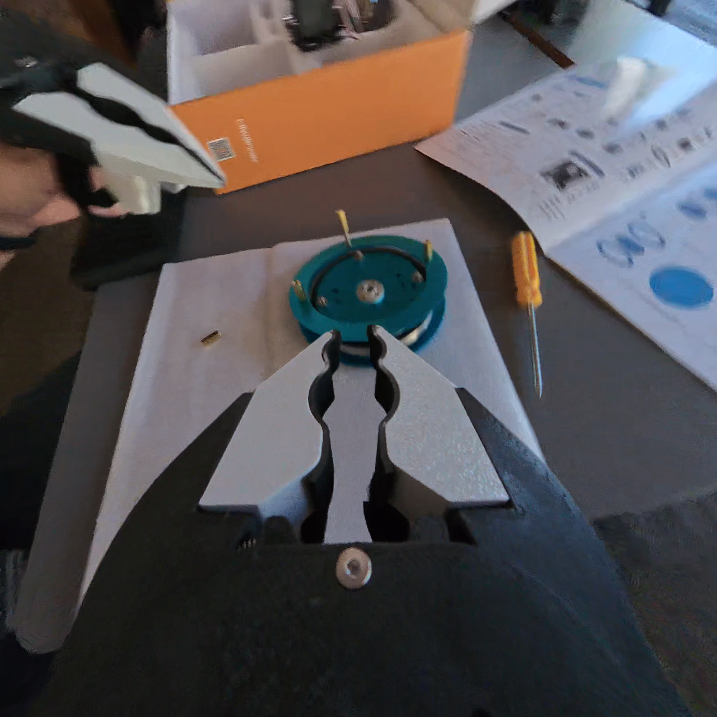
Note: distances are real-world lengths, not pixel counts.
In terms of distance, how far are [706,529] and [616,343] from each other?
91.4 cm

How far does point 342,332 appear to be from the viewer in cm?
20.4

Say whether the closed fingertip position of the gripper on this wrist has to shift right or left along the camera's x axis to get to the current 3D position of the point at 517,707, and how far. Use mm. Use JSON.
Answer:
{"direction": "right", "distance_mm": 21}

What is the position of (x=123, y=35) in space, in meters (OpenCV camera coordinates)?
(-1.018, -1.399, 1.303)

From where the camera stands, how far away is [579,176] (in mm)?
273

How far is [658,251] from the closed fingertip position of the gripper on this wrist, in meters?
0.27

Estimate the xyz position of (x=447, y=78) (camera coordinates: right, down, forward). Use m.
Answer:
(0.091, -0.287, 0.309)

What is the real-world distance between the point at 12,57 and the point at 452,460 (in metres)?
0.31

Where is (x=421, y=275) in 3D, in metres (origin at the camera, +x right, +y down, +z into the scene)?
(0.047, -0.062, 0.224)

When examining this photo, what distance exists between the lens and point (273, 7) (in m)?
0.41

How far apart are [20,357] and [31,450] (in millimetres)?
1383

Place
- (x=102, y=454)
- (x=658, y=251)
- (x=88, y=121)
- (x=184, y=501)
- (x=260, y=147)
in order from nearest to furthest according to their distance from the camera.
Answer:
(x=184, y=501), (x=88, y=121), (x=102, y=454), (x=658, y=251), (x=260, y=147)

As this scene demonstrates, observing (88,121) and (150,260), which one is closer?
(88,121)

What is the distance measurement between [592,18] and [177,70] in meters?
0.59

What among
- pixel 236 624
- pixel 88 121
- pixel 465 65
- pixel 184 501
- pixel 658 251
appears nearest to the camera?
pixel 236 624

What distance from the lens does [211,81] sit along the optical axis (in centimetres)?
36.3

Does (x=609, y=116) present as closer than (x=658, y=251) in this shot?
No

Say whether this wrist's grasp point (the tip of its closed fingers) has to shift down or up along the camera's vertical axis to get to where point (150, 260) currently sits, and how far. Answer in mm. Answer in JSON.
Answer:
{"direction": "up", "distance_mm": 82}

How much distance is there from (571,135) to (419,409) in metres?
0.37

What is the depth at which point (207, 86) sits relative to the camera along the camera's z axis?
14.39 inches

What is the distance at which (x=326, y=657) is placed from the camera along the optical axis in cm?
4.1

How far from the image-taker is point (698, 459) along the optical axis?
177mm

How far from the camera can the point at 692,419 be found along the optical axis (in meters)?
0.19

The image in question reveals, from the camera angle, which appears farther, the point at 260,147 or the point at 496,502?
the point at 260,147

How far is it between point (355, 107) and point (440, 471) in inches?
14.49

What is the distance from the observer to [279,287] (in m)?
0.27

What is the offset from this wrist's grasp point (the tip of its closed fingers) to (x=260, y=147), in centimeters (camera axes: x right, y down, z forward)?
(-10.1, -20.6, 15.9)
